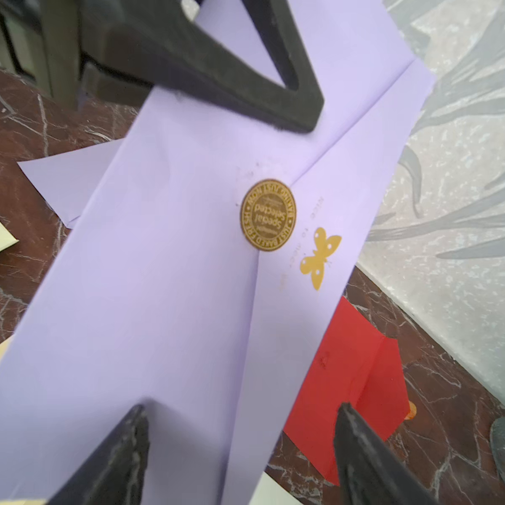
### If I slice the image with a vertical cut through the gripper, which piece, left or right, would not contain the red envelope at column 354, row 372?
Left.

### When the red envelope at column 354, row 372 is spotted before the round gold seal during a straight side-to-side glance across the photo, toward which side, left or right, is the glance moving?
Left.

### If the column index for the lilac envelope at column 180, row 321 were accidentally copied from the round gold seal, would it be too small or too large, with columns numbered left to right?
Too large.

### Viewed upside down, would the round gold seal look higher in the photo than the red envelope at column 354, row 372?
No.

